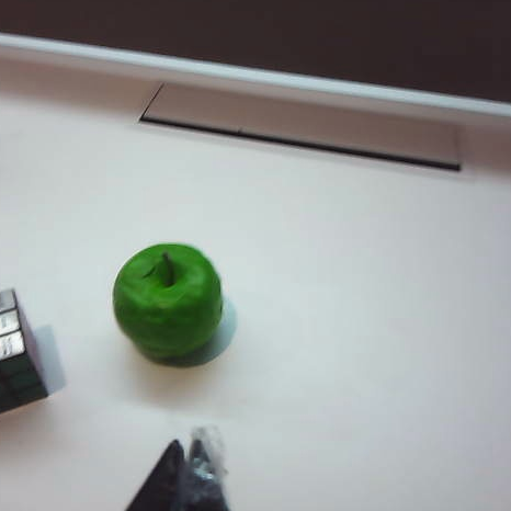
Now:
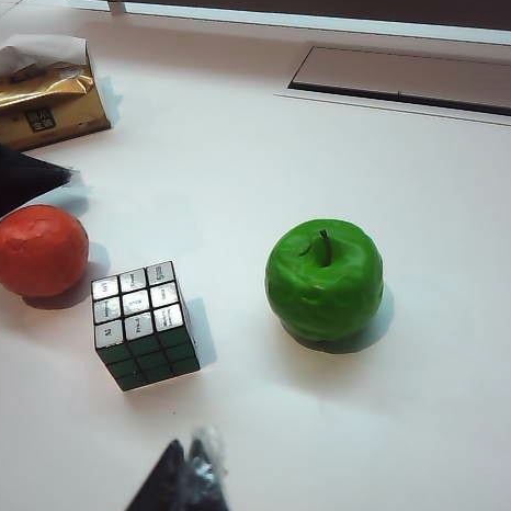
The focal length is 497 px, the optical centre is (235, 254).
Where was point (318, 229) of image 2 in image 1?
[160, 253]
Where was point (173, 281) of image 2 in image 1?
[15, 308]
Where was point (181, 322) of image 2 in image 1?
[23, 350]
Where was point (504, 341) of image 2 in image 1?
[327, 343]
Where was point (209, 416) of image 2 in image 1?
[58, 442]
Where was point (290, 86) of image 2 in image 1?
[140, 119]
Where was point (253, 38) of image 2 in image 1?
[105, 73]
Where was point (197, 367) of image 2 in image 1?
[45, 394]
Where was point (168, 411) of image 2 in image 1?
[13, 443]
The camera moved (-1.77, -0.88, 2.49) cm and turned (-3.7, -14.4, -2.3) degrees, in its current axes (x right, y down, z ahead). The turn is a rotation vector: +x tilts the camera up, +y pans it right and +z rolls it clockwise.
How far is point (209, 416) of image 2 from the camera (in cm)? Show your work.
Same point in image 1: (58, 442)
Lens distortion: small
Corrected for the turn = (58, 442) rotated by (3.7, 14.4, 2.3) degrees = (186, 393)
Parallax in x = 186 - 209 = -23 px
Pixels from centre = 186 - 235 = -49 px
Depth = (focal length * move right - pixels from centre * move ahead) / parallax = (497 * (-1.77) - (-49) * 2.49) / (-23) = (-879.69 - (-122.01)) / (-23) = -757.68 / (-23) = 32.9 cm
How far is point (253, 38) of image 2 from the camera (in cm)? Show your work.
Same point in image 1: (105, 73)
Lens distortion: small
Corrected for the turn = (105, 73) rotated by (3.7, 14.4, 2.3) degrees = (239, 39)
Parallax in x = 239 - 253 = -14 px
Pixels from centre = 239 - 235 = 4 px
Depth = (focal length * move right - pixels from centre * move ahead) / parallax = (497 * (-1.77) - 4 * 2.49) / (-14) = (-879.69 - 9.96) / (-14) = -889.65 / (-14) = 63.5 cm
